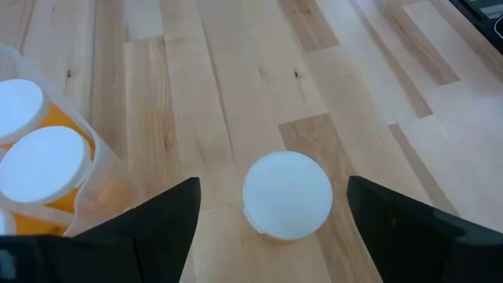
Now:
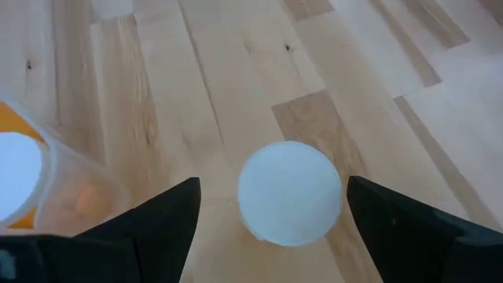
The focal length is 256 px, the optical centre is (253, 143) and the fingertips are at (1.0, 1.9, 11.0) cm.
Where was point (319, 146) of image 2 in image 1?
[318, 160]
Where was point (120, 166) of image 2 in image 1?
[139, 166]
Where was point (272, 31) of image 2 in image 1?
[283, 60]
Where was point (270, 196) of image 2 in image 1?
[272, 196]
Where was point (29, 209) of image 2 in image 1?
[70, 193]
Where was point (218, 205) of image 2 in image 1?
[226, 208]
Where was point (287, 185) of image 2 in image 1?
[286, 187]
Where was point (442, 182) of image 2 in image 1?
[428, 201]
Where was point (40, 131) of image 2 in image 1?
[83, 128]
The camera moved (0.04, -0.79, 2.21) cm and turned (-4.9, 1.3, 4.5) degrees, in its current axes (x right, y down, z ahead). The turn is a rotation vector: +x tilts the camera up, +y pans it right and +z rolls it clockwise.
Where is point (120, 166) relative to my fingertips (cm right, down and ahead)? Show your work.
Match in image 1: (139, 166)
Lens distortion: small
Without the rotation = (139, 166) rotated by (4.9, -1.3, -4.5) degrees = (134, 153)
Parallax in x = 134 - 120 = 14 px
Pixels from centre = 134 - 253 = -119 px
Depth = (focal length · move right - pixels from centre · move ahead) / parallax = (256 · 0.04 - (-119) · 2.21) / 14 = (10.24 - (-262.99)) / 14 = 273.23 / 14 = 19.5 cm
Right of the camera = (x - centre x) · depth / focal length = (120 - 253) · 19.5 / 256 = -10.1 cm
Down from the camera = (y - centre y) · depth / focal length = (166 - 143) · 19.5 / 256 = 1.8 cm
From the fingertips = (right, down, depth) - fingertips = (-10.1, 1.8, 19.5) - (1.0, 1.9, 11.0) = (-11.1, -0.1, 8.5) cm
Would the fingertips close on that exact spot? no
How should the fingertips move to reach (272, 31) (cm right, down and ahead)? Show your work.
Match in image 1: (283, 60)
Lens distortion: small
Without the rotation = (283, 60) rotated by (4.9, -1.3, -4.5) degrees = (270, 33)
Parallax in x = 270 - 272 = -2 px, too small to triangulate
Depth ≈ 22.7 cm
Right of the camera = (x - centre x) · depth / focal length = (272 - 253) · 22.7 / 256 = 1.7 cm
Down from the camera = (y - centre y) · depth / focal length = (31 - 143) · 22.7 / 256 = -9.9 cm
From the fingertips = (right, down, depth) - fingertips = (1.7, -9.9, 22.7) - (1.0, 1.9, 11.0) = (0.7, -11.8, 11.7) cm
Would the fingertips close on that exact spot? no
